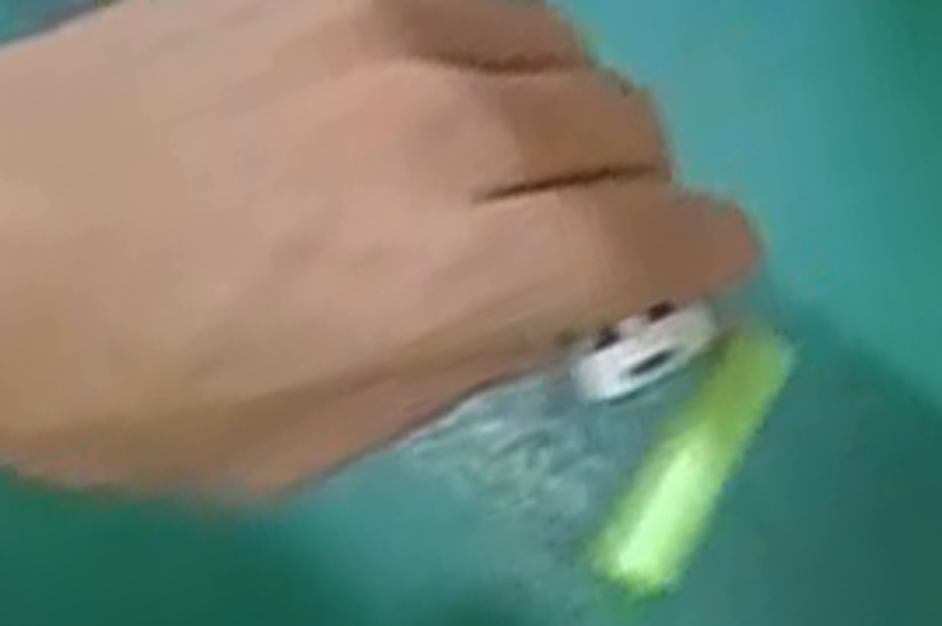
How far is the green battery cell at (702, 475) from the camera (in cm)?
42.8
